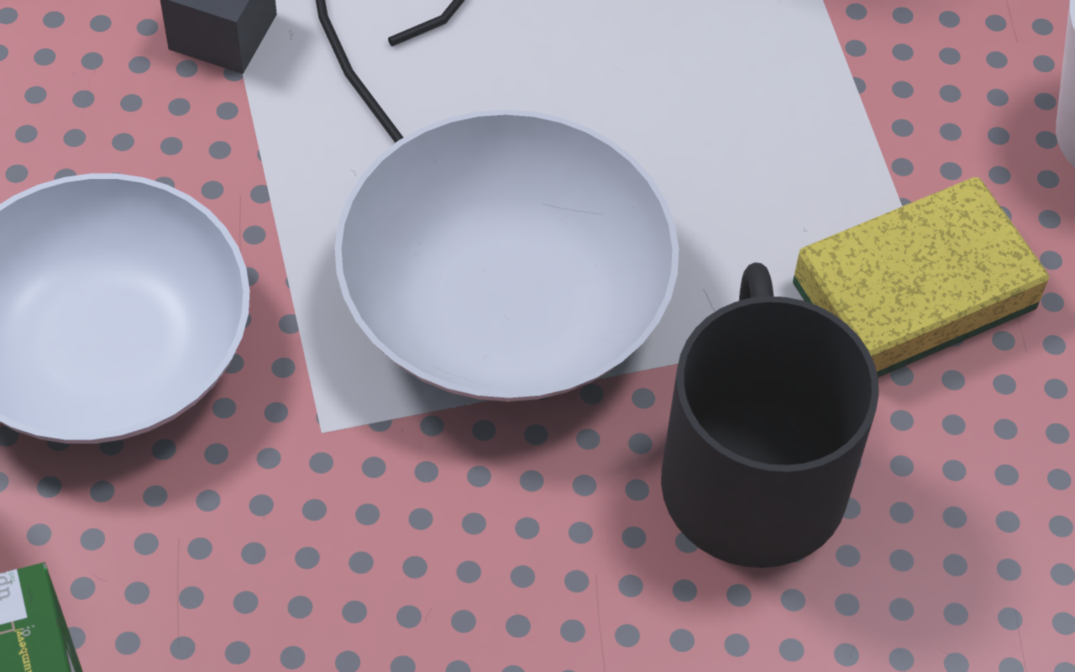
1. How far is the mug @ (771, 413) from where the picture was taken, in millimeters? No need to be exact. Tell me briefly.
Looks like 1078 mm.
2. How far is the bowl @ (506, 254) from where the picture was taken, in millimeters? No need to be exact. Tell me briefly.
Looks like 1119 mm.
3. How far is the sponge @ (924, 275) from where the picture was taken, in millimeters? No need to be exact. Tell me briefly.
Looks like 1090 mm.
4. How far is the spot at pixel (16, 355) from where the picture was taken, in millimeters? No need to be exact. Tell me briefly.
Looks like 1082 mm.
5. How far is the spot at pixel (915, 659) from where the picture was taken, in millimeters? No need to be exact. Tell me briefly.
Looks like 1021 mm.
6. How far is the spot at pixel (762, 427) from where the picture was taken, in millimeters? No need to be exact. Tell me briefly.
Looks like 1074 mm.
